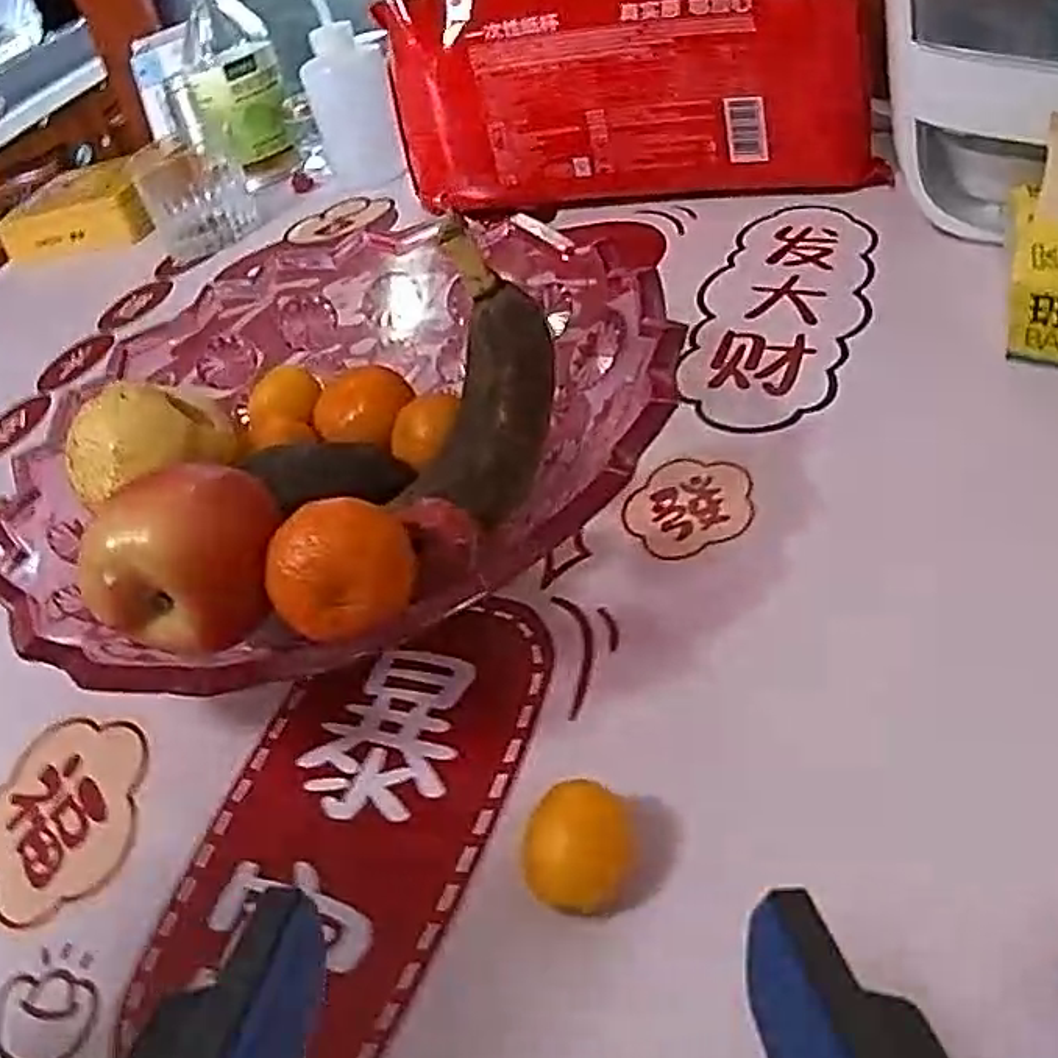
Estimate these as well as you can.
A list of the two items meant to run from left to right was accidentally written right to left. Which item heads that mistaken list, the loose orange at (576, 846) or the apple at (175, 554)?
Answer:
the loose orange
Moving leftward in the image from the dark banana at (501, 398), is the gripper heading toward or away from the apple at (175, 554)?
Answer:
toward
